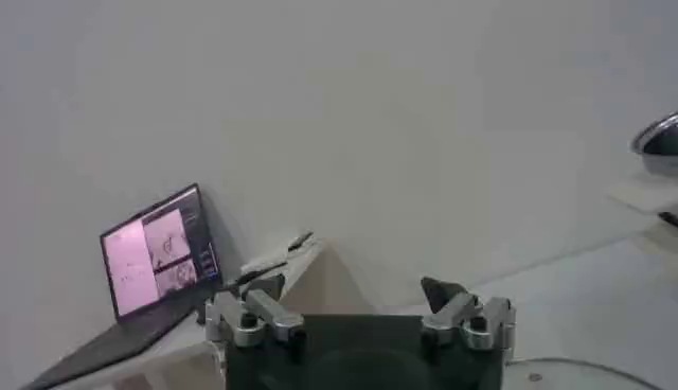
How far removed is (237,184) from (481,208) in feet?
1.755

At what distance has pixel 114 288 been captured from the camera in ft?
3.040

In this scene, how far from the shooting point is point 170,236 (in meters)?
0.864

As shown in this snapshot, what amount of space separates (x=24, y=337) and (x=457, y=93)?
1.510m

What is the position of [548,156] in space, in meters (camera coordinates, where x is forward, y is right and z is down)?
(0.627, 0.382, -0.070)

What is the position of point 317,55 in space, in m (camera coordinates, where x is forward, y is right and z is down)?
(0.705, -0.039, -0.282)

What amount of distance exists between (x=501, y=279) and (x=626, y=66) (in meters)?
0.421

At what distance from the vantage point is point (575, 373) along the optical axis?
0.406 metres

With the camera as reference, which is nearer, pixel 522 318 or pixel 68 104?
pixel 522 318

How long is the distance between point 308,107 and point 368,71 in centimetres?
14.2

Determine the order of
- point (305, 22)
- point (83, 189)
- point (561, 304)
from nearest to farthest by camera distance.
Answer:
point (561, 304) → point (305, 22) → point (83, 189)

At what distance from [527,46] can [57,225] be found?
4.143 ft

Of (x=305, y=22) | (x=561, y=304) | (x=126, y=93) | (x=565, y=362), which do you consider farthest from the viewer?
(x=126, y=93)

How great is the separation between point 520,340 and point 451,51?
0.495 m

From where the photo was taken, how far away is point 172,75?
80.8 cm

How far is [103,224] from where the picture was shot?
962 mm

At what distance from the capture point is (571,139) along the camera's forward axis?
24.07 inches

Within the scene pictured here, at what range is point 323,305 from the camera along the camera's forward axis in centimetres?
81.7

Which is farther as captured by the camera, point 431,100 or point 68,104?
point 68,104

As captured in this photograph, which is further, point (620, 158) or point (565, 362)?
point (620, 158)

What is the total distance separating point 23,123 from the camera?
37.99 inches

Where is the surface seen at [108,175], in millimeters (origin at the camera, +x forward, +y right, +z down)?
(923, -607, -53)

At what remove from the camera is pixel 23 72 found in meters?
0.928
